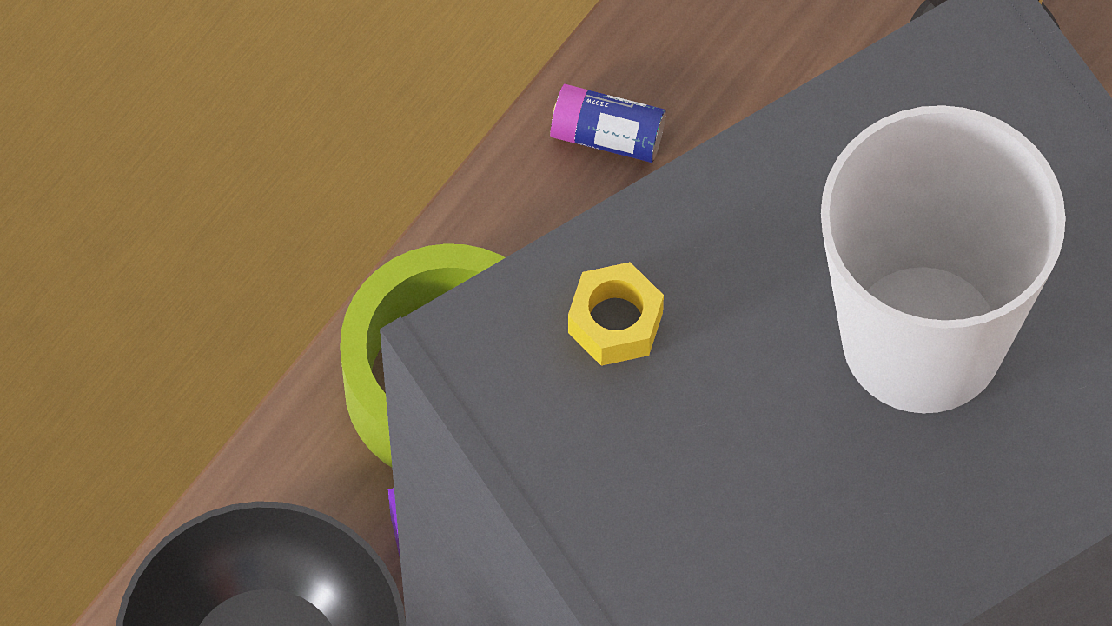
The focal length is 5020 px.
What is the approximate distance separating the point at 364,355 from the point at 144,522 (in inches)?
35.85

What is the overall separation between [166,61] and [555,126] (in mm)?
976

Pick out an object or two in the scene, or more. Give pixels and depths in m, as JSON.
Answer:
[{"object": "battery", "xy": [607, 123], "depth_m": 2.357}]

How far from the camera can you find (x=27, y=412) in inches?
126.08

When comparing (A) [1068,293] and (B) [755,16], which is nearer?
(A) [1068,293]

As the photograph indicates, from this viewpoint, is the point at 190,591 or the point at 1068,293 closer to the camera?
the point at 1068,293

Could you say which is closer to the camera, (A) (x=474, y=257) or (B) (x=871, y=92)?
(B) (x=871, y=92)

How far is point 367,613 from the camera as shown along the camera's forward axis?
7.444ft

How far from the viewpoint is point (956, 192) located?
185.8cm

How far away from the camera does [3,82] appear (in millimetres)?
3296

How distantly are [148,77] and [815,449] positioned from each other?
4.839 ft

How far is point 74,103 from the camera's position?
3.29m

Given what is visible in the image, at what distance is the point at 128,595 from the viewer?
2.25m

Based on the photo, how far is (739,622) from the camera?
1855 millimetres

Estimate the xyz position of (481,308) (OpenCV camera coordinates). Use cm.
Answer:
(-2.8, -0.2, 190.6)

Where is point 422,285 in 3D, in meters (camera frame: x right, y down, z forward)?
(-0.062, -0.013, 2.316)

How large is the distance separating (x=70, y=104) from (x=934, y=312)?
57.87 inches

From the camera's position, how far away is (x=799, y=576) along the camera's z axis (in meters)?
1.86
